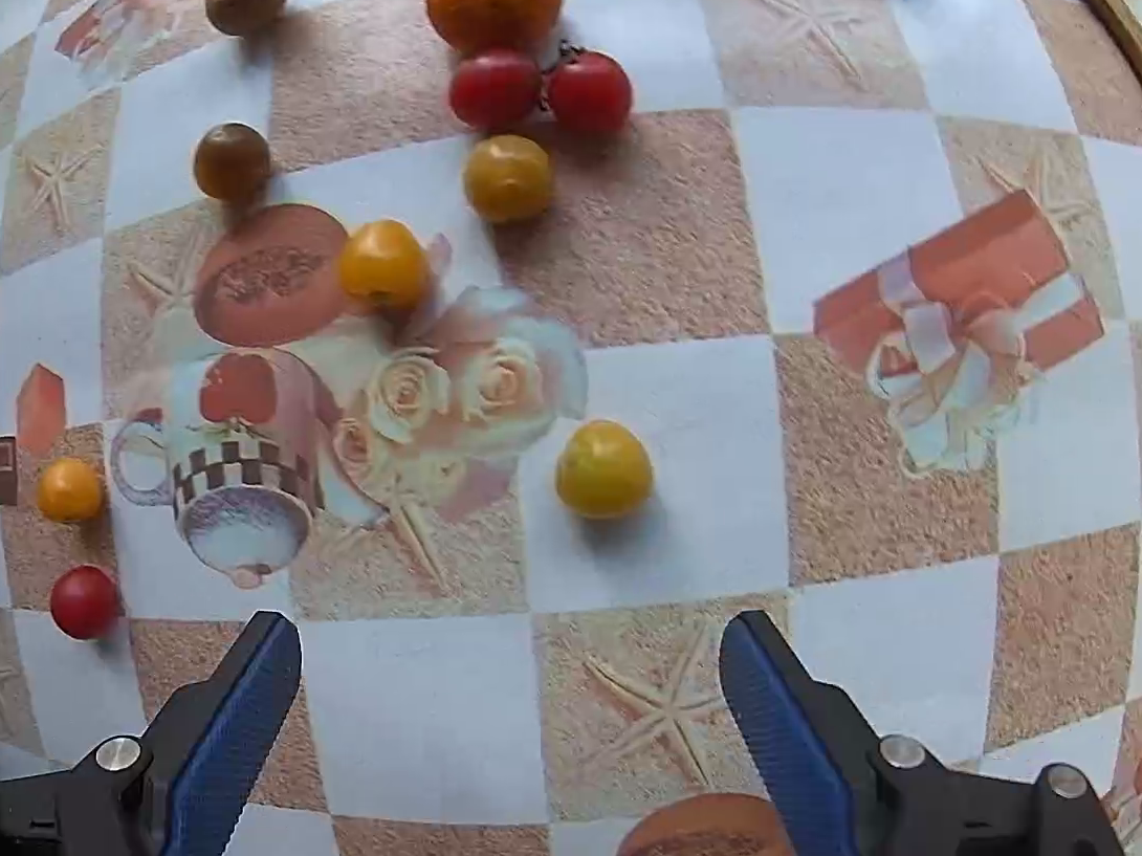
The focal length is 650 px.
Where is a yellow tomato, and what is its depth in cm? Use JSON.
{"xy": [380, 264], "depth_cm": 14.6}
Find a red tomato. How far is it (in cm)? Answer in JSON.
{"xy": [498, 84], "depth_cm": 14.0}
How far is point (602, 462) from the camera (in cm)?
13.7
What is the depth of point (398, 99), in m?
0.16
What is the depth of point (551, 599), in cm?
15.7
